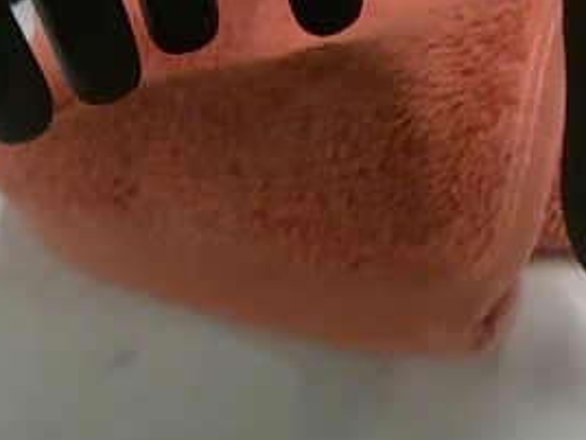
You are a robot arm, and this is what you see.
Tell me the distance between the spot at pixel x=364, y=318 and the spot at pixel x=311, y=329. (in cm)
1.1 cm
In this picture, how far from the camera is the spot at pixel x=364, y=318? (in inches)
Depth: 5.5 in.
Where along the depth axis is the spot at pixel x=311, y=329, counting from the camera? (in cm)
14.7 cm or so.
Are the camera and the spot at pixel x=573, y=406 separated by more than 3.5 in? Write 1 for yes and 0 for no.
1
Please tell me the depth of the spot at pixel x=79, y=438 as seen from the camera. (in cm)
About 14.3 cm.
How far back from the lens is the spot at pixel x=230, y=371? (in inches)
It's 5.8 in away.
